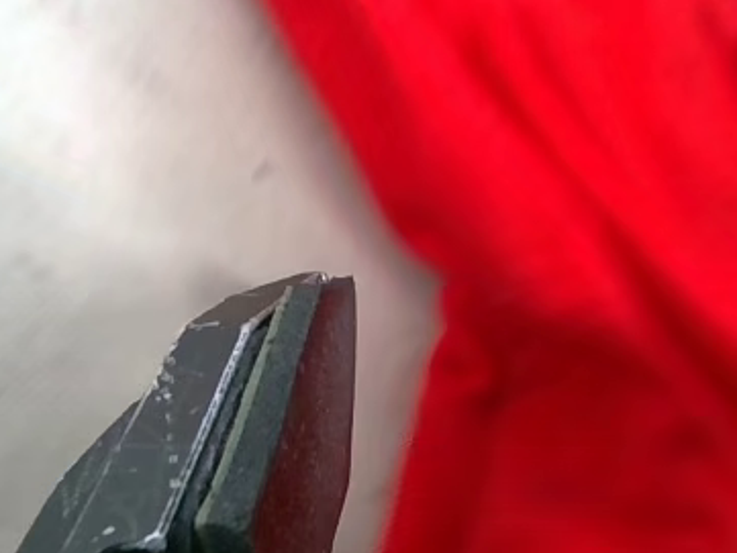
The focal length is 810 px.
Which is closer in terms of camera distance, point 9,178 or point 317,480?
point 317,480

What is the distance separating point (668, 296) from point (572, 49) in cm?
5.3

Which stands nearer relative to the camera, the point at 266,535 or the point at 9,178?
the point at 266,535

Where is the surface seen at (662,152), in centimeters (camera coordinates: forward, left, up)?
(15.0, -5.7, 2.4)

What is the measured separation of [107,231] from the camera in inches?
4.22

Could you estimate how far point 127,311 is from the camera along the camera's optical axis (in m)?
0.10

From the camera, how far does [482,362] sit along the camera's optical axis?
0.12m

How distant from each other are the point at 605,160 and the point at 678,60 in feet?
0.15

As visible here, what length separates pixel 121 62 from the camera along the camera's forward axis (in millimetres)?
116

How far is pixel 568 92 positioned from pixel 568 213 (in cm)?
3.1

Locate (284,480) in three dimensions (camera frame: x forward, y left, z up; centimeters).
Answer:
(6.9, 0.7, -1.7)

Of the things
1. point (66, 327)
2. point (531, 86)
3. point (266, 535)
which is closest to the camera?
point (266, 535)

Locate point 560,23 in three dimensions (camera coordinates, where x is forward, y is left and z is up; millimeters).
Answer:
(151, -37, 49)

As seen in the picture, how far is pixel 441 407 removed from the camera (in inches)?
4.48

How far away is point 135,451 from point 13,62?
2.59 inches

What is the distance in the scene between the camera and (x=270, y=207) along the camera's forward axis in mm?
117

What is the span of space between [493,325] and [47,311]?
0.189 ft

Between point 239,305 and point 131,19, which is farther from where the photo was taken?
point 131,19

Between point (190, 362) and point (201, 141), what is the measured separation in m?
0.05

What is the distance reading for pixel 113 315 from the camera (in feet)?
0.34

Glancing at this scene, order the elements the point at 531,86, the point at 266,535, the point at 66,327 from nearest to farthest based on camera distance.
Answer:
1. the point at 266,535
2. the point at 66,327
3. the point at 531,86

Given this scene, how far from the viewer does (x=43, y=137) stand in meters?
0.11

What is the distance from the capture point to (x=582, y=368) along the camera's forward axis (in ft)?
0.38
